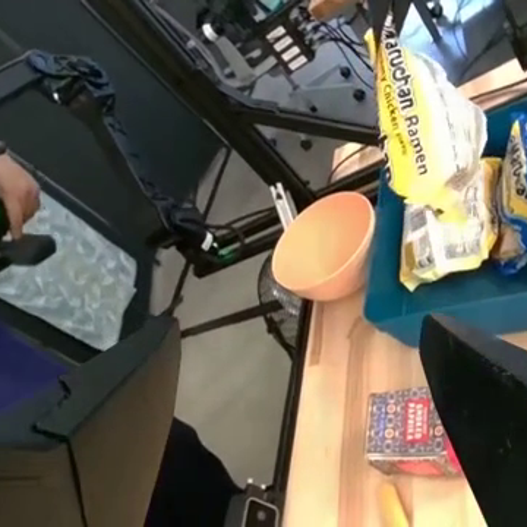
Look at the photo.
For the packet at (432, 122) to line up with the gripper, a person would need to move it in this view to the left.
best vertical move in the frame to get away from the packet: down
